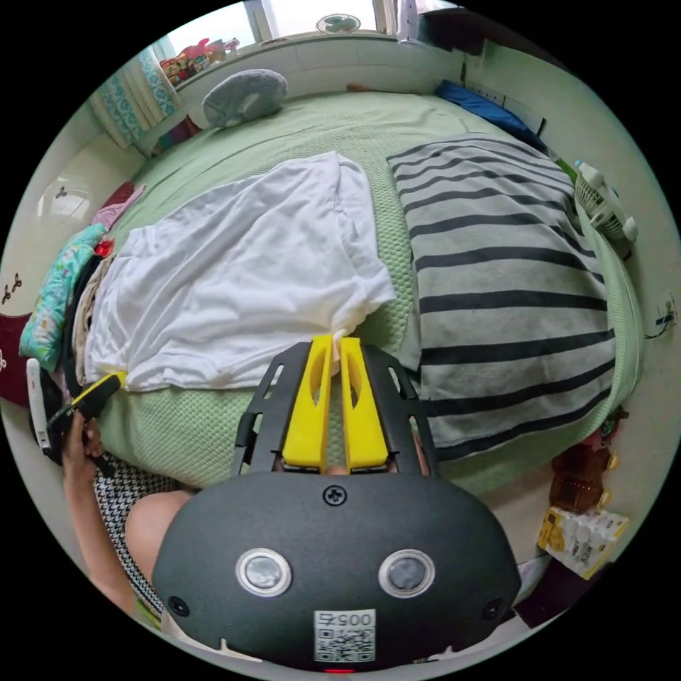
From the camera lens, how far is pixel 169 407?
0.196m

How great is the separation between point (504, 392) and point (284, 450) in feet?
0.472

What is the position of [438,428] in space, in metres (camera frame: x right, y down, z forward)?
(0.070, 0.061, 0.126)

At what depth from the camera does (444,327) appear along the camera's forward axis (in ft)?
0.404

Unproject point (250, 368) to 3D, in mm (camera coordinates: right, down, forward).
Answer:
(-92, 24, 185)

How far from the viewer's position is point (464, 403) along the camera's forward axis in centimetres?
11.9

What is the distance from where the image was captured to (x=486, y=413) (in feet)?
0.378

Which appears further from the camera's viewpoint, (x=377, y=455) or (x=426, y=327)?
(x=426, y=327)

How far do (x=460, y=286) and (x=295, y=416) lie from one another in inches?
5.23

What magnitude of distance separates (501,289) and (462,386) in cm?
7.4

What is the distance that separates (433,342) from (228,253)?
0.854 ft

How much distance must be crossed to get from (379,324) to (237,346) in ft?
0.487

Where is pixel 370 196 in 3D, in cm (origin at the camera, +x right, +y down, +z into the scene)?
(3.6, -18.9, 21.2)

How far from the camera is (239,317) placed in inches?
7.57

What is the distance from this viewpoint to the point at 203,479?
18.1 cm

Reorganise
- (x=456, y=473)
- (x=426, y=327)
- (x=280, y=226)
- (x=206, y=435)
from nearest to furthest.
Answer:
(x=426, y=327), (x=456, y=473), (x=206, y=435), (x=280, y=226)

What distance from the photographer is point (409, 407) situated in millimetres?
76

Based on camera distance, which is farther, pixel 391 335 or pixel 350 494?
pixel 391 335

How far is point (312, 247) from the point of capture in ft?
0.645

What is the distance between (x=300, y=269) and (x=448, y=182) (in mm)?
180

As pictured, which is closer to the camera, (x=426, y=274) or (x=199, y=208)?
(x=426, y=274)

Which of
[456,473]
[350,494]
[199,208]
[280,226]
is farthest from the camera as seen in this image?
[199,208]

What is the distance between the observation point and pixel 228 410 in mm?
184
